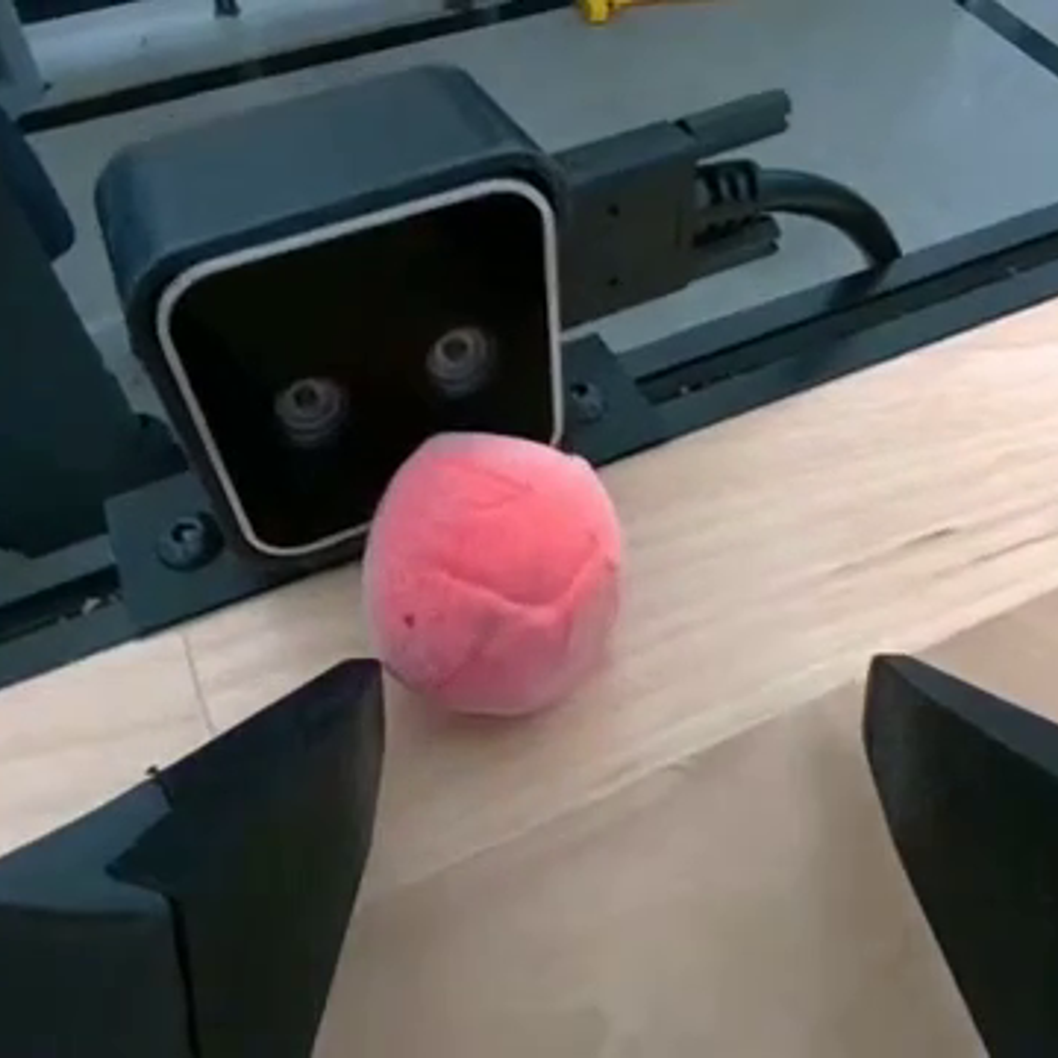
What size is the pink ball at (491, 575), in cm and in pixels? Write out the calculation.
Real size ~ 3.2 cm
Edge pixels: (476, 715), (508, 435)
Size in pixels = sqrt((508 - 476)**2 + (715 - 435)**2) = 282 px
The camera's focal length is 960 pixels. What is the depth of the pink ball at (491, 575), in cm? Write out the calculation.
Distance = focal length * real size / size in pixels = 960 * 3.2 / 282 = 10.9 cm
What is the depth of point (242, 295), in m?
0.093
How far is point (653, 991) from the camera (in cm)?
9.8
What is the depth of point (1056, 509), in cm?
13.2
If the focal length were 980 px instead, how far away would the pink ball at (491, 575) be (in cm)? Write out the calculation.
Distance = focal length * real size / size in pixels = 980 * 3.2 / 282 = 11.1 cm
